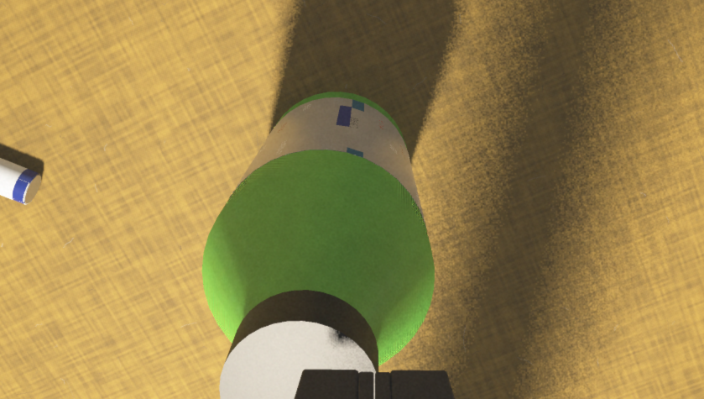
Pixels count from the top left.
(1) Work out how far the spot at pixel x=567, y=392 is from the camera's viewpoint.
A. 600 mm B. 320 mm
Solution: B
(2) Between the bottle at x=319, y=251 and the spot at pixel x=252, y=171, what's closest to the camera?
A. the spot at pixel x=252, y=171 B. the bottle at x=319, y=251
Solution: B
(3) What's the camera's distance to the spot at pixel x=18, y=312?
A. 199 mm B. 313 mm
Solution: B
